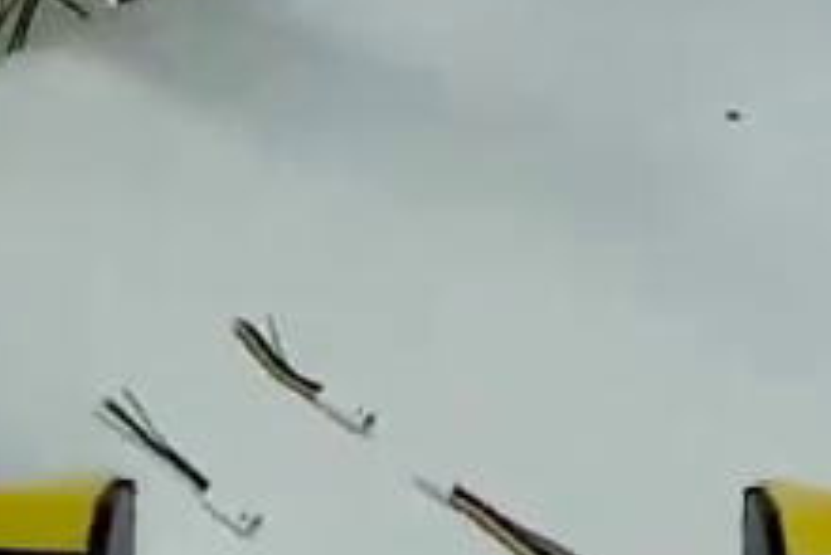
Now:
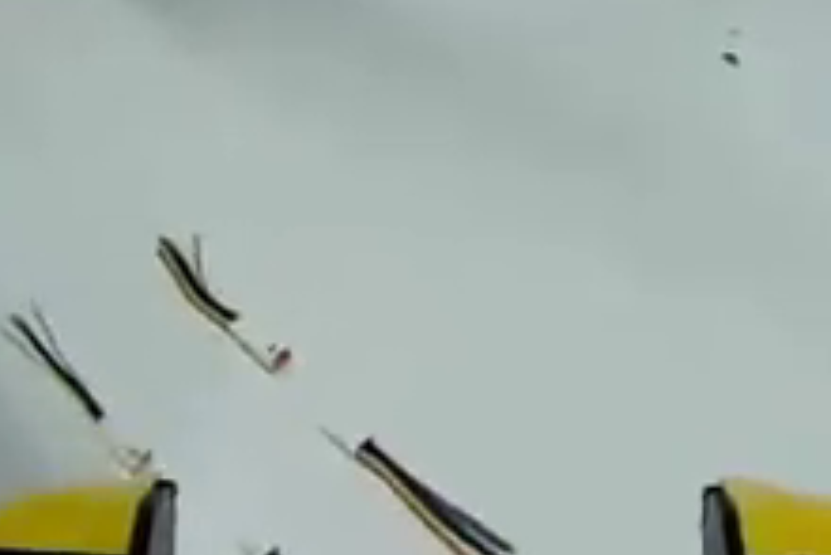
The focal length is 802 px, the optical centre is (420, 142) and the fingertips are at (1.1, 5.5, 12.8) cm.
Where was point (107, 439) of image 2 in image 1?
[215, 507]
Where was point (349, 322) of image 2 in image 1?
[422, 382]
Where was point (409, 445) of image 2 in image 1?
[489, 484]
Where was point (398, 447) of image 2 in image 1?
[483, 489]
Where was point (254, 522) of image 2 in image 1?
out of view
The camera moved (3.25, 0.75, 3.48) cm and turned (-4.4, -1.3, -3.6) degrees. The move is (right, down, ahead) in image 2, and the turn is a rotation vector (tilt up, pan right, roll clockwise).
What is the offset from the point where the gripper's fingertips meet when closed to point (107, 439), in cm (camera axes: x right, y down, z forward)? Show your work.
In image 1: (215, 507)
Lens distortion: too large to triangulate
Estimated depth: about 27.5 cm
Right of the camera: about -12.0 cm
Down from the camera: about 11.4 cm
Offset = (right, down, depth) - fingertips = (-12.0, 11.4, 27.5) - (1.1, 5.5, 12.8) = (-13.1, 5.9, 14.7) cm
If I closed now, would that point be between the fingertips? no
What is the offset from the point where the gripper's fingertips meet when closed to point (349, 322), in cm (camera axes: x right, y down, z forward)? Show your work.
In image 1: (422, 382)
Lens distortion: small
Corrected for the turn = (422, 382) rotated by (4.4, 1.3, 3.6) degrees = (427, 317)
Disparity in x = 427 - 349 = 78 px
Pixels from centre = 427 - 420 = 7 px
Depth = (focal length * move right - pixels from centre * move ahead) / disparity = (802 * 3.25 - 7 * 3.48) / 78 = (2606.5 - 24.36) / 78 = 2582.14 / 78 = 33.1 cm
Right of the camera: about -3.0 cm
Down from the camera: about 7.6 cm
Offset = (right, down, depth) - fingertips = (-3.0, 7.6, 33.1) - (1.1, 5.5, 12.8) = (-4.1, 2.1, 20.3) cm
If I closed now, would that point be between the fingertips? no
